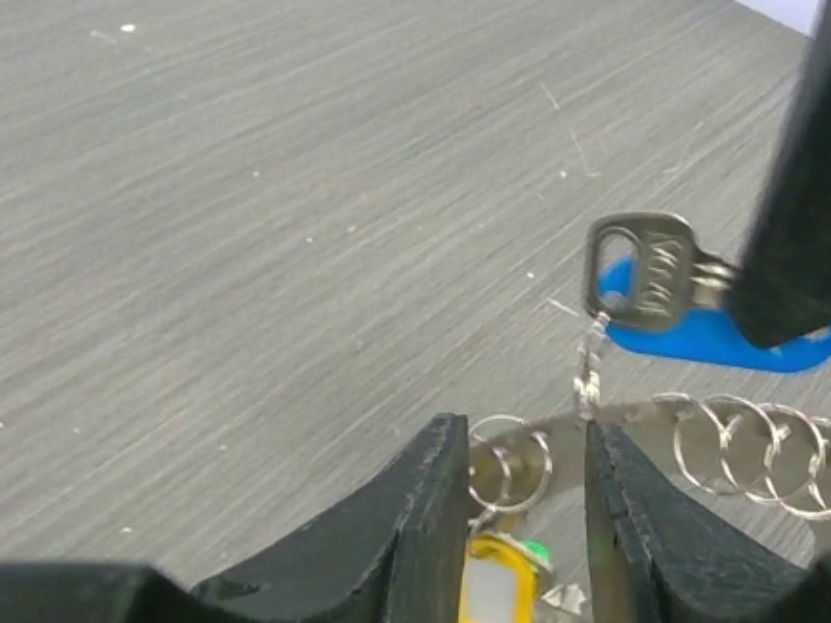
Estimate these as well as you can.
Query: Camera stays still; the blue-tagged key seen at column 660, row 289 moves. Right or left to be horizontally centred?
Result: left
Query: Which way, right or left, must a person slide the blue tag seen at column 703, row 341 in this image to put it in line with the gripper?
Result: left
